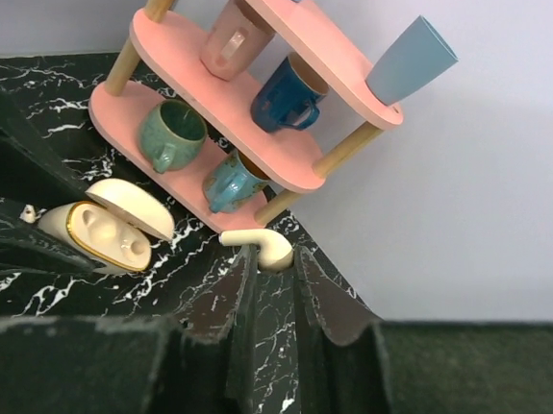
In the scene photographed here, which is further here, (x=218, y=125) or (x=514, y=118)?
(x=514, y=118)

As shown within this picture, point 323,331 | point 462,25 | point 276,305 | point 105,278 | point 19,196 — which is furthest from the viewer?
point 276,305

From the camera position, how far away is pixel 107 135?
62.1cm

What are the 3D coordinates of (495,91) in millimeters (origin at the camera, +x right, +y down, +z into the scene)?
(357, -188, 602)

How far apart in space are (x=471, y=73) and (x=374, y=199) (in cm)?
28.9

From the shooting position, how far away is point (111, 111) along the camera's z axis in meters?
0.643

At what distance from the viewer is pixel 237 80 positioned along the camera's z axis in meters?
0.639

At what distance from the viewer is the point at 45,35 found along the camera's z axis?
656mm

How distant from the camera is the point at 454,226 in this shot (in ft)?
2.357

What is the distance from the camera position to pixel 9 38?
60.9 centimetres

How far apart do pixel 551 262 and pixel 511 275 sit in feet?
0.228

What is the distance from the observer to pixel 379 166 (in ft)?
2.438

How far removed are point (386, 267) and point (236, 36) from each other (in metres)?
0.566

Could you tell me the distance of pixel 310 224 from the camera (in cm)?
87.4

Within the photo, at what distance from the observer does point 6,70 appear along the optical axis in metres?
0.589

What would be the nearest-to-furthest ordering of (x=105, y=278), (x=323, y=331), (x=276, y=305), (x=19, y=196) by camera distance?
(x=323, y=331)
(x=19, y=196)
(x=105, y=278)
(x=276, y=305)

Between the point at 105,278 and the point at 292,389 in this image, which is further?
the point at 292,389

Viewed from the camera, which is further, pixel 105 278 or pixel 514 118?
pixel 514 118

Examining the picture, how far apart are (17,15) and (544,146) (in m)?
0.878

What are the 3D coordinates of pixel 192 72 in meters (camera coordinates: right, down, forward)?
(-0.127, -0.204, 0.568)

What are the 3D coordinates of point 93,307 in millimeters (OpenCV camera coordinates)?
(-238, 131, 490)

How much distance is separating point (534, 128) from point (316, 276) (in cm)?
65.1

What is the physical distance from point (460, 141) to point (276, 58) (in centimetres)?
38.7
